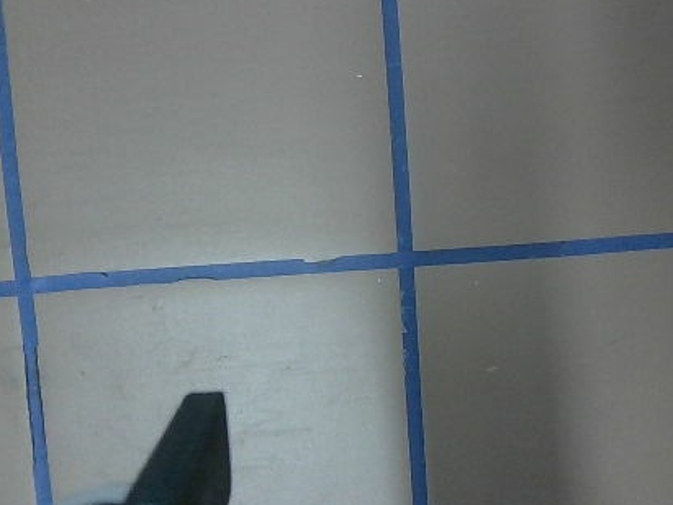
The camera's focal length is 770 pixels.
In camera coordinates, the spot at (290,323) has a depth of 492 mm.
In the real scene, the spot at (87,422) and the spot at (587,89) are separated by 379 mm, point to point.
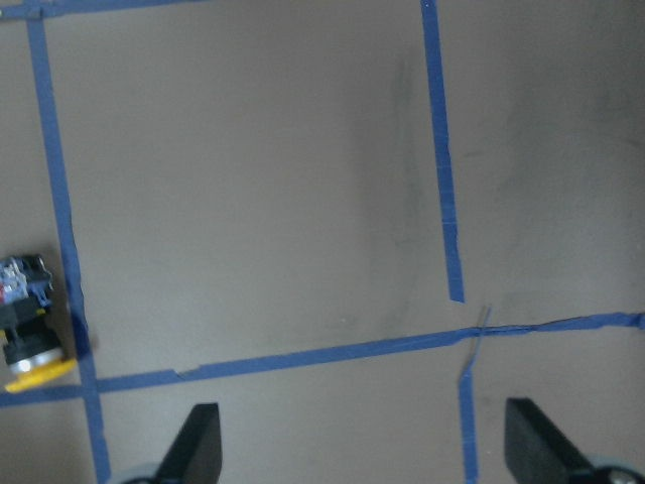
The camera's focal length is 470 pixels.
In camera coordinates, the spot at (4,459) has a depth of 299 mm.
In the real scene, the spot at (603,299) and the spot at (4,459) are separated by 409 mm, point to point.
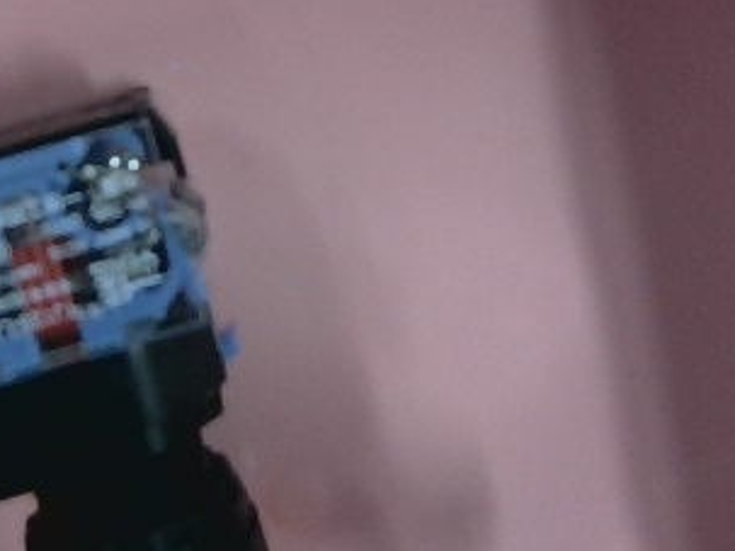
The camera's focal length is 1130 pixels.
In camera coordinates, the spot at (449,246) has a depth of 155 mm.
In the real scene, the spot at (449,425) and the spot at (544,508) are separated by 20 mm, point to point.
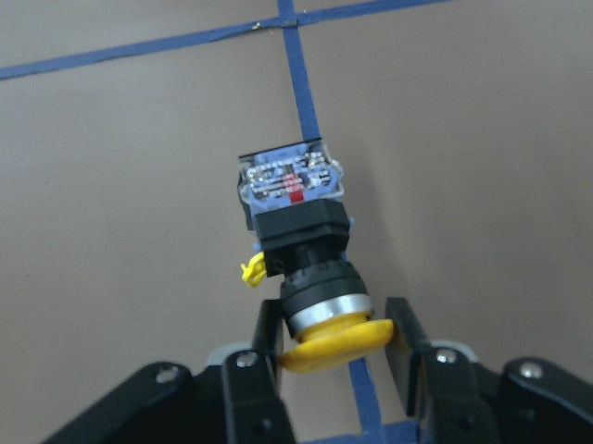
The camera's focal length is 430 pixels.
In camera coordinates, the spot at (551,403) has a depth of 95 mm.
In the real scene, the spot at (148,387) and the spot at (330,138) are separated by 165 mm, point to point.
